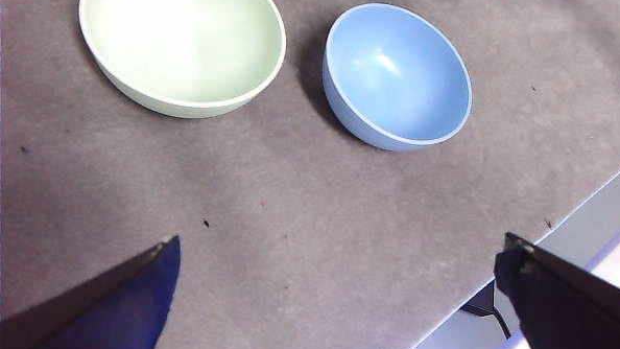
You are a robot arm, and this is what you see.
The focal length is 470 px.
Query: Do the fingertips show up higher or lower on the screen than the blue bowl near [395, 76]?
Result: Lower
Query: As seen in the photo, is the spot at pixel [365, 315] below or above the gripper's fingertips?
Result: Below
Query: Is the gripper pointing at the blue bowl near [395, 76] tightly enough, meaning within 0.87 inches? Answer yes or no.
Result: No
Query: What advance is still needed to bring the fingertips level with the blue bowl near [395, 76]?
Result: 344 millimeters
